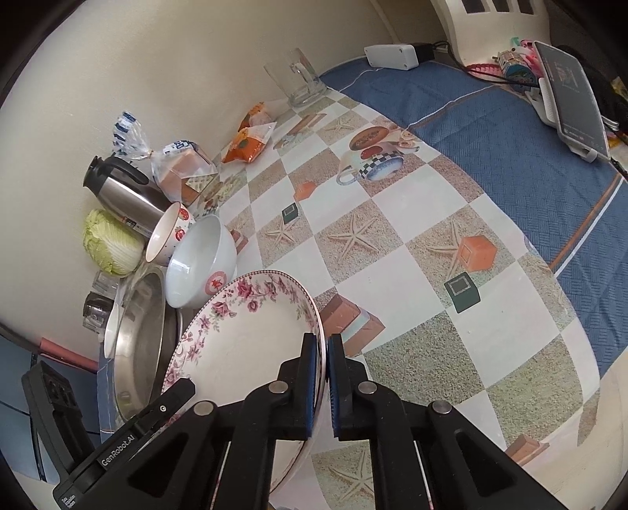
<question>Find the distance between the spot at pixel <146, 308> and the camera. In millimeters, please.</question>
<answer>325</answer>
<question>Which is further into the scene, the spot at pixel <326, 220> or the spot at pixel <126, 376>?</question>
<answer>spot at pixel <126, 376></answer>
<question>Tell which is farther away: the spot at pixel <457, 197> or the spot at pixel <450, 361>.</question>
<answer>spot at pixel <457, 197></answer>
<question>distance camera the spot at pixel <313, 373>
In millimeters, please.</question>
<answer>89</answer>
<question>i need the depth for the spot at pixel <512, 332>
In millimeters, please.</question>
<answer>113</answer>
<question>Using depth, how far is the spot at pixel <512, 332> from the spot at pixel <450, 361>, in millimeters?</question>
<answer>47</answer>
